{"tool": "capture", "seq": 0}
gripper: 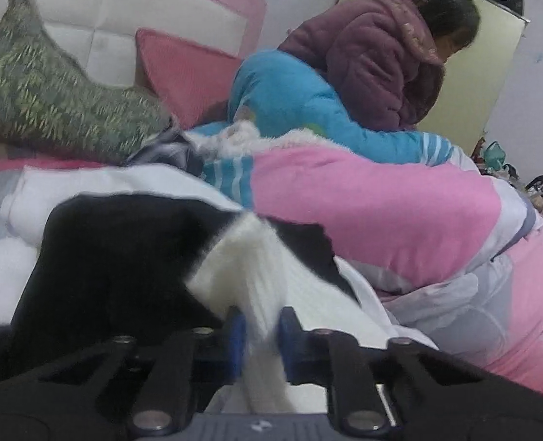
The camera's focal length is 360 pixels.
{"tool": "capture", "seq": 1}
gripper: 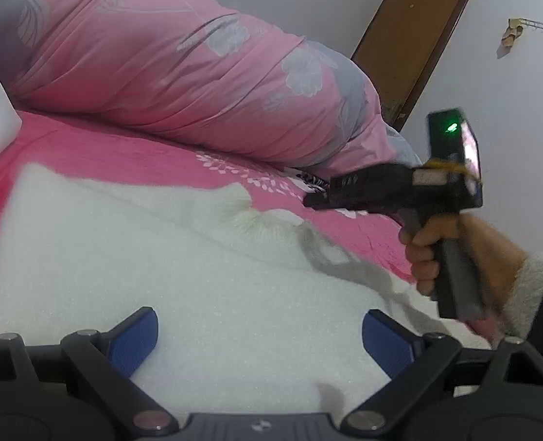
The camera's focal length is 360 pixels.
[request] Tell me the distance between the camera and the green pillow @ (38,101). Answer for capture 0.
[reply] Close to 0.454 meters.
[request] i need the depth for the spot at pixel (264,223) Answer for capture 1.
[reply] That's 0.363 meters.
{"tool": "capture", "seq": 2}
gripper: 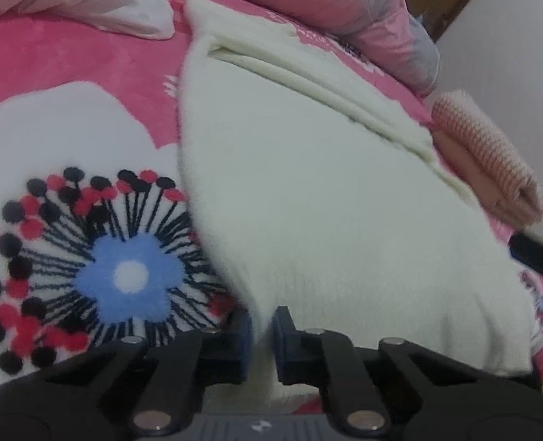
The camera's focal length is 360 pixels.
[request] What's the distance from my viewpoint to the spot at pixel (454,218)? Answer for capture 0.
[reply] Depth: 0.391 meters.
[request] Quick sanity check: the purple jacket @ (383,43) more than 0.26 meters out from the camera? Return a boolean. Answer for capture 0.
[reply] true
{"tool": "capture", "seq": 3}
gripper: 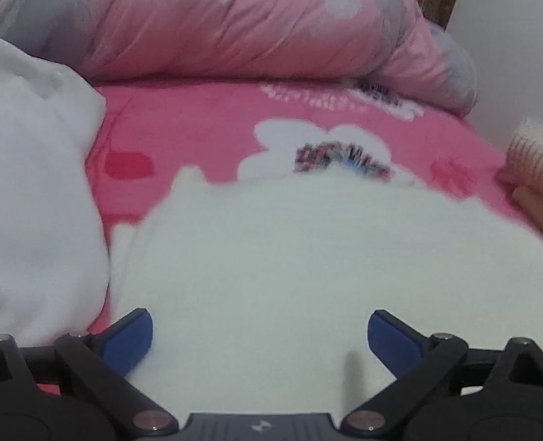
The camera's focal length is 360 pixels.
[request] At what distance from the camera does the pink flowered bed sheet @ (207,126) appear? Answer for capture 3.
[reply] The camera is 0.395 meters from the pink flowered bed sheet @ (207,126).
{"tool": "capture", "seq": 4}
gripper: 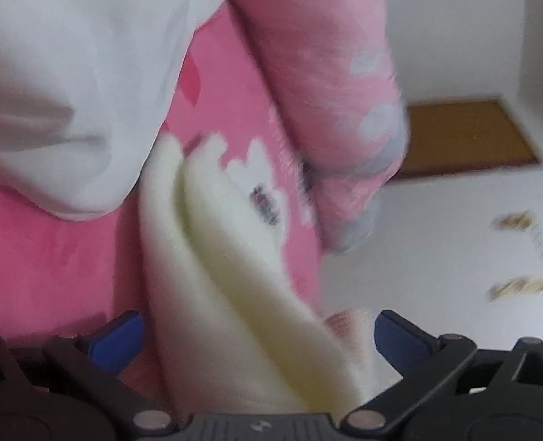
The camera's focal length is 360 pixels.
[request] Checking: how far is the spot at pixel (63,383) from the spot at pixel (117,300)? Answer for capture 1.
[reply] Somewhere around 0.077 meters.
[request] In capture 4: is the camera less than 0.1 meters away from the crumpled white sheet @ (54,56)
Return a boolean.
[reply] true
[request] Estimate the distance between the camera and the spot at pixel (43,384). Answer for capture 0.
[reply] Maybe 0.063 meters.
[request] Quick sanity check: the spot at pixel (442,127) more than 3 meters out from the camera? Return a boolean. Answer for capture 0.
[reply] false
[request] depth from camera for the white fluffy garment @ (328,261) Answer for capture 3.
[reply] 0.224 meters.
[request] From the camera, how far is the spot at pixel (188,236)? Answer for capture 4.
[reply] Close to 0.183 meters.
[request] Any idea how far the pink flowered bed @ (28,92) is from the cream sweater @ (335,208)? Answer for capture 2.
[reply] 0.217 meters or so.
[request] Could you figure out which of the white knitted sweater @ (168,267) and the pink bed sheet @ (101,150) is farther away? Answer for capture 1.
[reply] Looks like the pink bed sheet.
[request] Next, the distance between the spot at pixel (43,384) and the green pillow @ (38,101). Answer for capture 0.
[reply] I get 0.543 meters.
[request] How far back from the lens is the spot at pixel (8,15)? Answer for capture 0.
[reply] 0.407 meters from the camera.
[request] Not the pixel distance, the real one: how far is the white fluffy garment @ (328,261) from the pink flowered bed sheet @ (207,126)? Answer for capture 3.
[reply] Around 0.240 meters, point to point.
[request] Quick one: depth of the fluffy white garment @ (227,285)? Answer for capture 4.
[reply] Approximately 0.166 meters.
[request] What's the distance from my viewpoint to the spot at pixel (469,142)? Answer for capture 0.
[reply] 1.729 meters, roughly.
